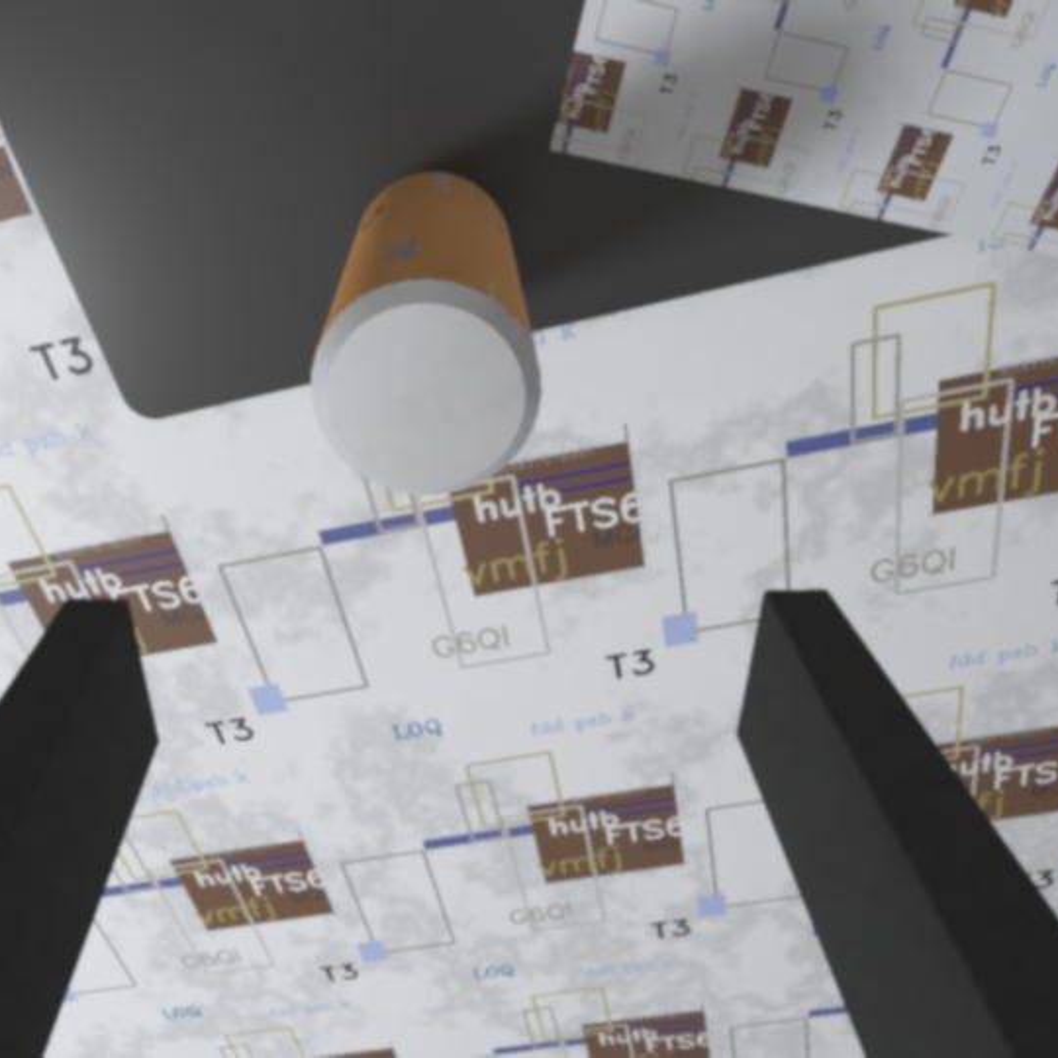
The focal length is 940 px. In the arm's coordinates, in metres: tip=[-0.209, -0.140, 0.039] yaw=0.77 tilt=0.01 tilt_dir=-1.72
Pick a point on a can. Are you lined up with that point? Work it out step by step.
Can: pixel (428, 343)
Spot straight below the gripper: (447, 373)
Gap right in the image ≈ -0.004 m
Gap up in the image ≈ 0.007 m
Image right, in the arm's axes = (cos(yaw), sin(yaw)) = (cos(0.77), sin(0.77)) = (0.718, 0.696)
Image up, in the arm's axes = (-sin(yaw), cos(yaw)) = (-0.696, 0.718)
Move = gap right * image right + gap up * image up = -0.004 * (0.718, 0.696) + 0.007 * (-0.696, 0.718) = (-0.008, 0.002) m
Goal = tip + move = (-0.209, -0.140) + (-0.008, 0.002) = (-0.217, -0.138) m
Distance to move = sqrt((-0.008)^2 + 0.002^2) = 0.008 m
Lined up (within 0.02 m)? 0.008 < 0.02, so yes
